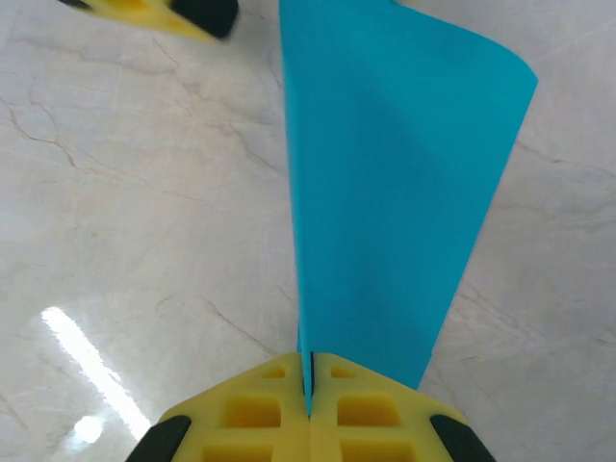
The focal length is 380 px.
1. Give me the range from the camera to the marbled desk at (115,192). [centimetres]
Depth: 12.5 centimetres.
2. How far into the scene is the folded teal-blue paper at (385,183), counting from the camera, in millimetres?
The depth is 121 millimetres.
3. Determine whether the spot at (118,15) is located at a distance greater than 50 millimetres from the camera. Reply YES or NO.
YES
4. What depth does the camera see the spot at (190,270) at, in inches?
Close to 4.7 inches.
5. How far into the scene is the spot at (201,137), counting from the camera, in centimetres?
Roughly 12.9 centimetres from the viewpoint.
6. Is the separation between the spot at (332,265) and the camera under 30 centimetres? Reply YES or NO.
YES
